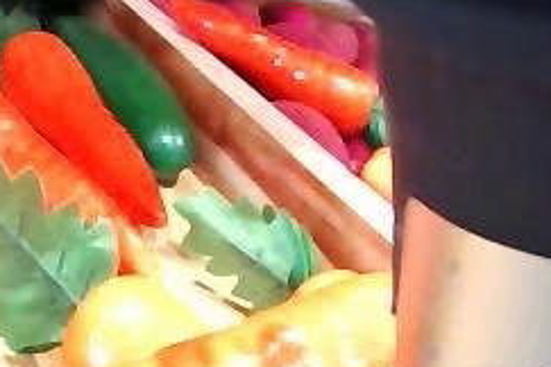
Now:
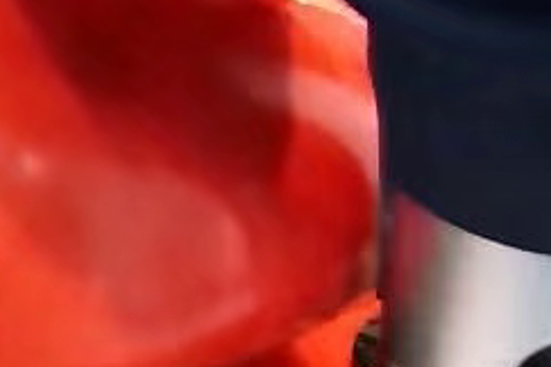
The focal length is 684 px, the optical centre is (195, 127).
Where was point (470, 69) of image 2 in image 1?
on the gripper
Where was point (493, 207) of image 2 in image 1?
on the gripper
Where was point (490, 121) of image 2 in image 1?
on the gripper
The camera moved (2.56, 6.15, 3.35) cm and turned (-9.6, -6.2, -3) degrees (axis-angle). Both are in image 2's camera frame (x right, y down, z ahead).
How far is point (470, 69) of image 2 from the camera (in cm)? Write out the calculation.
Same point in image 1: it moves with the camera, so can't triangulate
Depth ≈ 5.8 cm
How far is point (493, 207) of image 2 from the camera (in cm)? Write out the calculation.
Same point in image 1: it moves with the camera, so can't triangulate
Depth ≈ 6.6 cm
